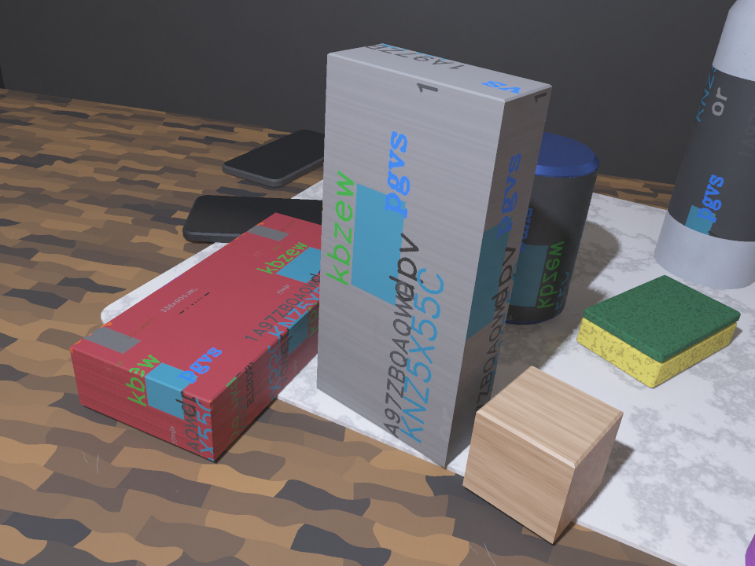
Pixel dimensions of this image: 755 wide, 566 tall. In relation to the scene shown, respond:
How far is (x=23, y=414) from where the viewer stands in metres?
0.352

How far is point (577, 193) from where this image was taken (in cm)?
40.7

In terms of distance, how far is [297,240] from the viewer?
452 mm

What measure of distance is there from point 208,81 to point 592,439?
86.2 cm

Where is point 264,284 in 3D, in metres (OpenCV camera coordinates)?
(-0.066, 0.001, 0.401)

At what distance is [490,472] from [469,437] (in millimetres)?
37

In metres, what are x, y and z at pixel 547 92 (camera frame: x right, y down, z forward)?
(0.066, -0.074, 0.268)

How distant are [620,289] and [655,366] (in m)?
0.118

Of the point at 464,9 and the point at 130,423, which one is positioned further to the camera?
the point at 464,9

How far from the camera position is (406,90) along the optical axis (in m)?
0.270

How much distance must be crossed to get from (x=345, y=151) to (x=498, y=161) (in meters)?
0.076

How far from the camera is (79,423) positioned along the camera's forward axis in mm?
349

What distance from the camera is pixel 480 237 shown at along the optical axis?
273 millimetres

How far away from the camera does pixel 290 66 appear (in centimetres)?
96.1

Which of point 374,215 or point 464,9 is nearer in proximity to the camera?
point 374,215

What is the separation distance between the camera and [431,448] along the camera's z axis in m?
0.337

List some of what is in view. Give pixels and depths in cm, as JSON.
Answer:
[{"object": "block", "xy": [540, 450], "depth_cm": 28.6}, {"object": "phone", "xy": [280, 159], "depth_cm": 66.3}]

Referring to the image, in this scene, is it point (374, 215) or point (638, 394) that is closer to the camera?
point (374, 215)
